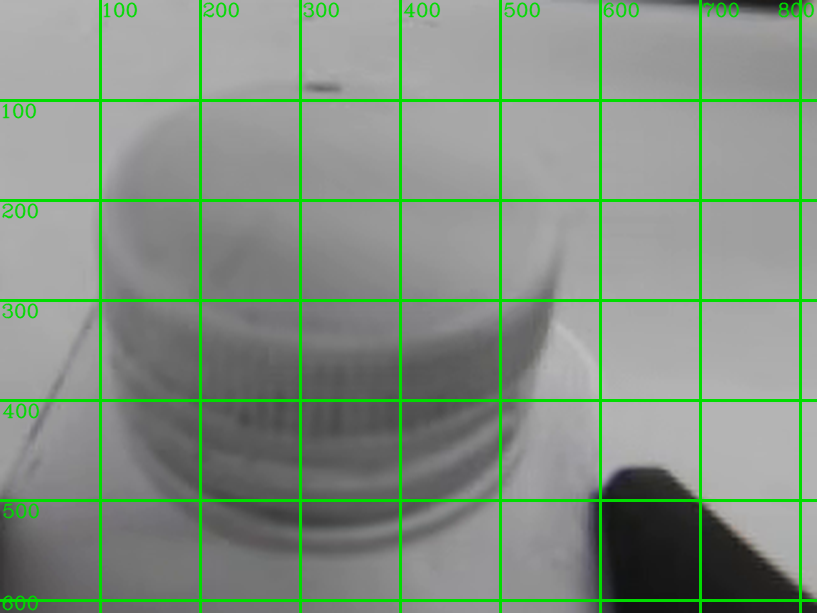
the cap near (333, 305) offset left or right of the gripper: 0.2 centimeters to the right
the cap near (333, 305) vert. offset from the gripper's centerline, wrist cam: 3.5 centimeters up
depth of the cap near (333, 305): 9.4 centimeters
